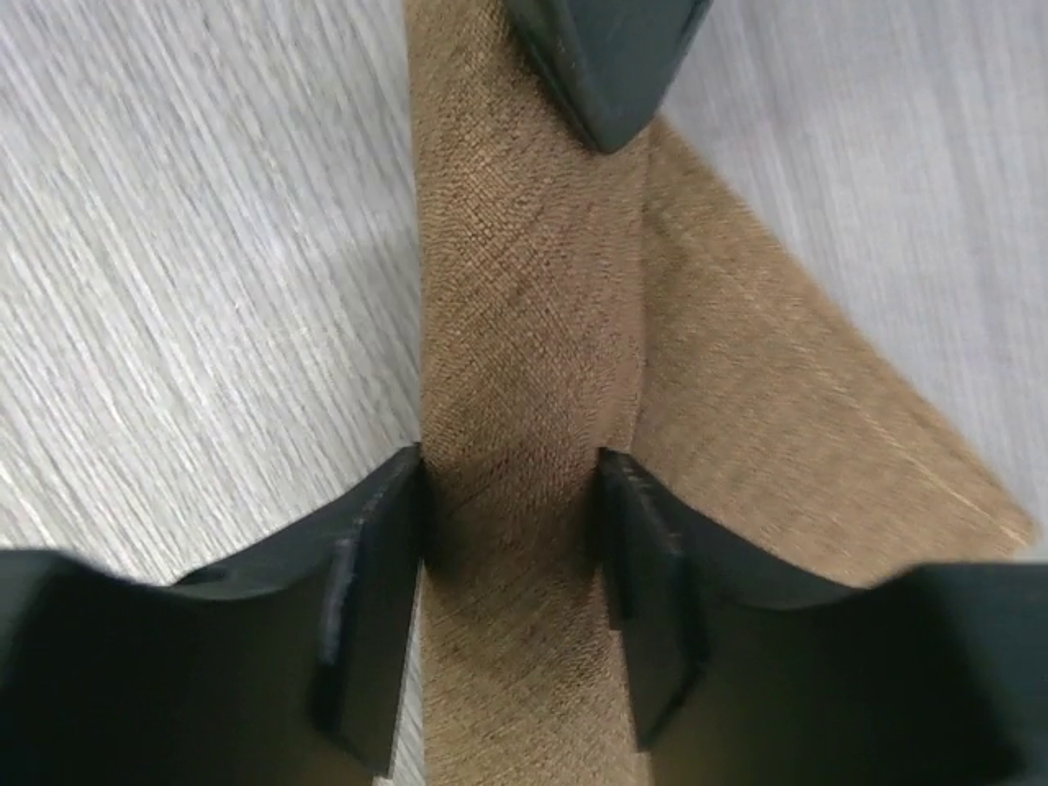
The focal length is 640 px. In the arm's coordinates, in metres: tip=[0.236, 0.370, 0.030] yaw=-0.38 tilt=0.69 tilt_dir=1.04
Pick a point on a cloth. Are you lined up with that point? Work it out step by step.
Cloth: at (613, 303)
Spot straight below the gripper: (514, 469)
Gap right in the image ≈ 0.020 m
Gap up in the image ≈ 0.039 m
Image right, in the arm's axes = (cos(yaw), sin(yaw)) = (cos(-0.38), sin(-0.38)) = (0.929, -0.371)
Image up, in the arm's axes = (-sin(yaw), cos(yaw)) = (0.371, 0.929)
Move = gap right * image right + gap up * image up = 0.020 * (0.929, -0.371) + 0.039 * (0.371, 0.929) = (0.033, 0.029) m
New position = tip + move = (0.236, 0.370) + (0.033, 0.029) = (0.269, 0.399) m
Length of the move = sqrt(0.033^2 + 0.029^2) = 0.044 m
Lined up (within 0.02 m)? 0.044 >= 0.02, so no
